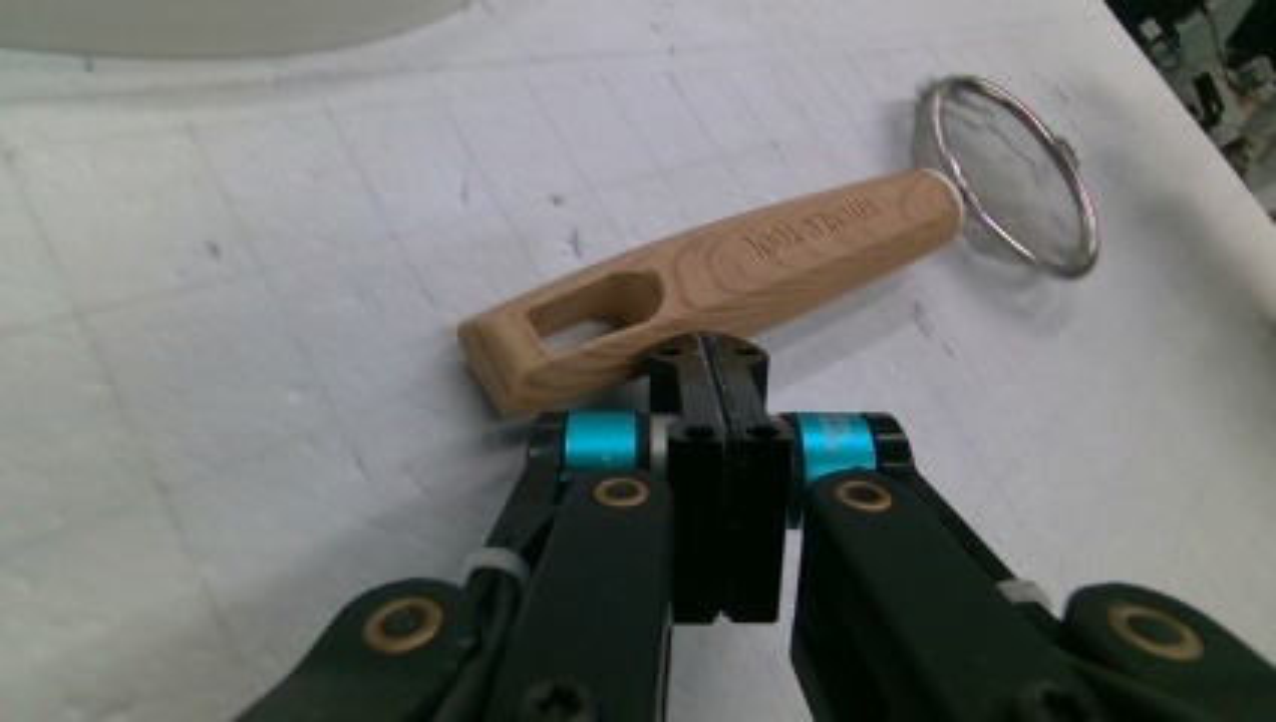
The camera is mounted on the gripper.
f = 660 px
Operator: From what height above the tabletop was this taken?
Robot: Around 0.090 m.
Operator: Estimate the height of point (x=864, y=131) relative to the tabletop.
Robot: Around 0.000 m.
